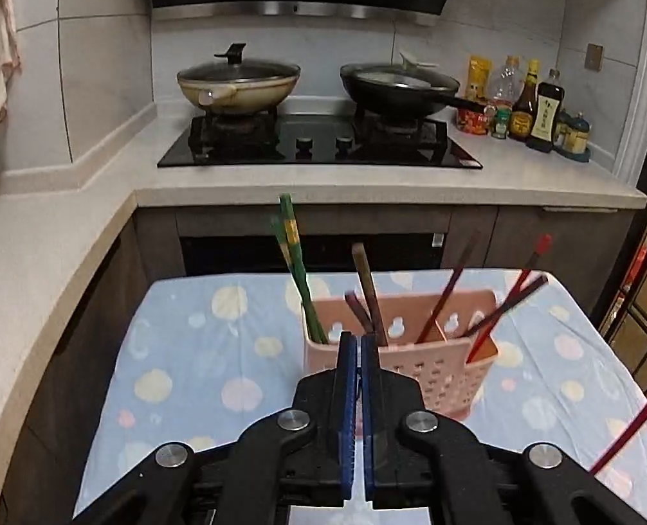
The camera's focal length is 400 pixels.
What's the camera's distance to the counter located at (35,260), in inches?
I'd estimate 19.6 in.

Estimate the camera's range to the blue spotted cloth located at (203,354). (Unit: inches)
The blue spotted cloth located at (203,354) sits about 18.3 in away.

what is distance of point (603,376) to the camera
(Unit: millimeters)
431 mm from the camera.

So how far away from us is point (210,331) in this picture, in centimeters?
That's 49.7 cm.

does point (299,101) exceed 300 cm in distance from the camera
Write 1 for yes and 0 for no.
0

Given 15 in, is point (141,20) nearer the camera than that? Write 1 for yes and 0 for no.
0

